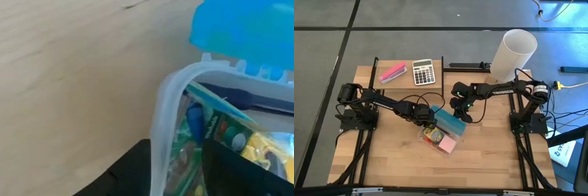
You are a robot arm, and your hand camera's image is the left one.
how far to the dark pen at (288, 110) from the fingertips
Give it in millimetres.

Approximately 82 millimetres.

